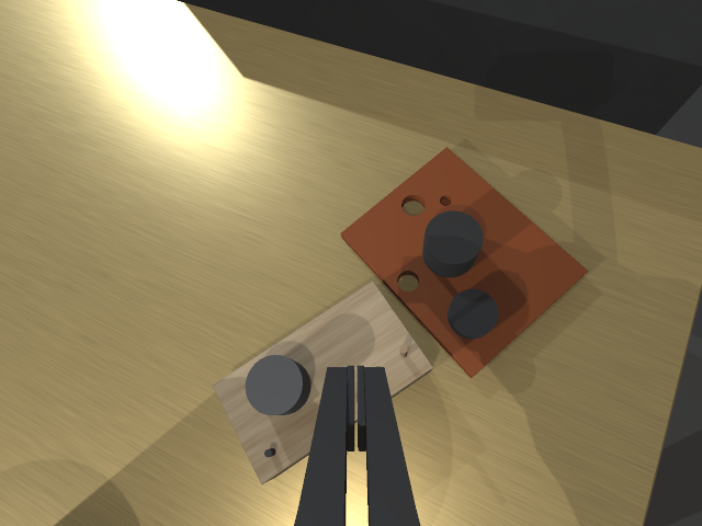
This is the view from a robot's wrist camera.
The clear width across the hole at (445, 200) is 10 millimeters.
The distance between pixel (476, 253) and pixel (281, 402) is 172 millimeters.
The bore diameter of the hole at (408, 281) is 18 millimeters.
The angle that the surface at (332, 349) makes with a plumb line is 90°.
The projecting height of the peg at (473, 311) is 16 millimeters.
